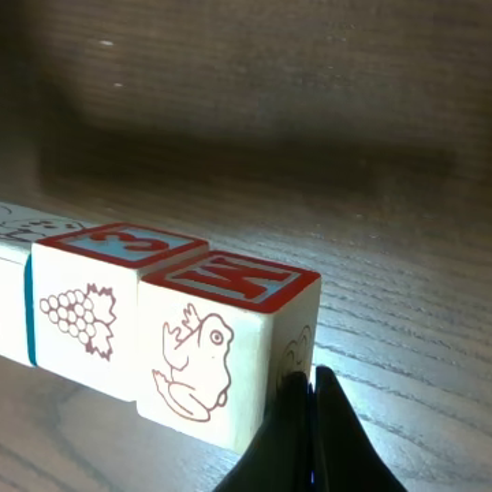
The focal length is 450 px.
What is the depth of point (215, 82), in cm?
17.1
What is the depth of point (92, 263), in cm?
8.9
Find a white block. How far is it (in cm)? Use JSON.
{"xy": [228, 306], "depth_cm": 7.9}
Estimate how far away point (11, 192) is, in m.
0.198
